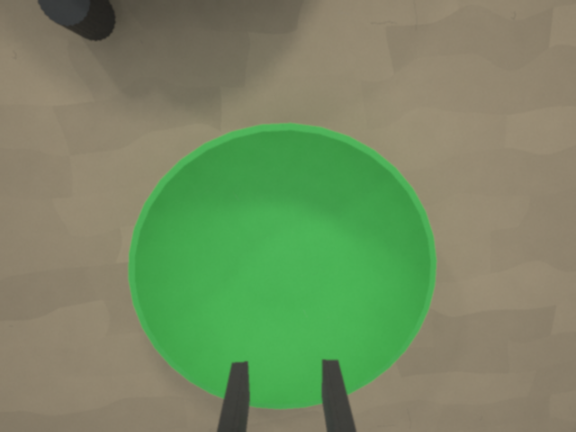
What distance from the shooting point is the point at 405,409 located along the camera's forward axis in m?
0.222

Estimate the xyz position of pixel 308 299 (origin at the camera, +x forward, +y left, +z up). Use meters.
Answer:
(0.194, -0.013, -0.051)

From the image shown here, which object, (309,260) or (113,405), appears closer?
(309,260)

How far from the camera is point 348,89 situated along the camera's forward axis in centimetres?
17.0

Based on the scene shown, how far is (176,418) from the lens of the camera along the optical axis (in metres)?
0.217

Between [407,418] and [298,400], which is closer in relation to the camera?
[298,400]

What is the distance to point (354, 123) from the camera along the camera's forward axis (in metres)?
0.174

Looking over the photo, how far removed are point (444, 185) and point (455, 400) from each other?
0.155 m

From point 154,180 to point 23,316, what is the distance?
122 millimetres

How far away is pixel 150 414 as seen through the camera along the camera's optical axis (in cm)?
21.5

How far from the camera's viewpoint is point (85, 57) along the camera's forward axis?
0.530ft

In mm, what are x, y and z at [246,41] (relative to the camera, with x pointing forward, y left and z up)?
(162, 22, 90)

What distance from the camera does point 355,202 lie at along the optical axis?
0.173 m

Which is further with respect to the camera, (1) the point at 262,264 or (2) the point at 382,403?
(2) the point at 382,403

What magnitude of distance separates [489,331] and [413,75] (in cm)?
17.1

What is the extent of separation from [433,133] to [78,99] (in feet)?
0.634

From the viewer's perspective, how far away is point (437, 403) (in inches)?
8.73
